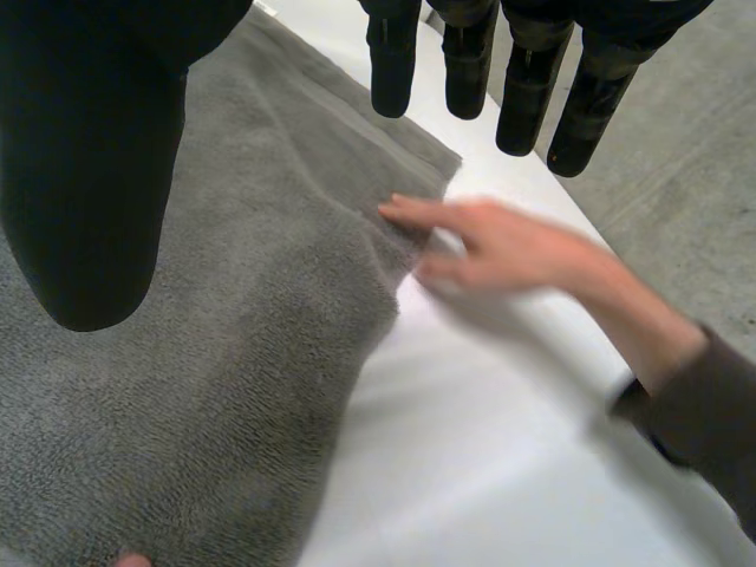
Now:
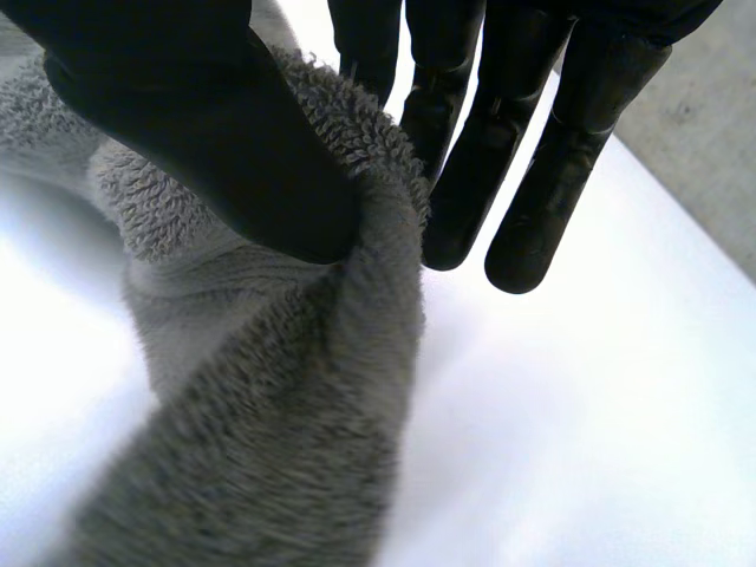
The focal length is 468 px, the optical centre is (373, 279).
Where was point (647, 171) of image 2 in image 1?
hidden
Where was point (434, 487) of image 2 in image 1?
out of view
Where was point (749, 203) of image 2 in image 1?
out of view
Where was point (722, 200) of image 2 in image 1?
out of view
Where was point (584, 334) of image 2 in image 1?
out of view
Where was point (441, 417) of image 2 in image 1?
out of view
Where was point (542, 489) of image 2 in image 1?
out of view
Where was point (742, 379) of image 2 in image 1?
out of view
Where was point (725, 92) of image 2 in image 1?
out of view
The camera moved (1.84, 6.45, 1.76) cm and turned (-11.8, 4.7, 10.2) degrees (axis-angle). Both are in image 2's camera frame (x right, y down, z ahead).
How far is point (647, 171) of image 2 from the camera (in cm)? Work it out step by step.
In image 1: hidden, so can't triangulate
Estimated depth ~ 62.1 cm
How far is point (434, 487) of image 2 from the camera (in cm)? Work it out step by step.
In image 1: out of view, so can't triangulate
Estimated depth ~ 24.0 cm
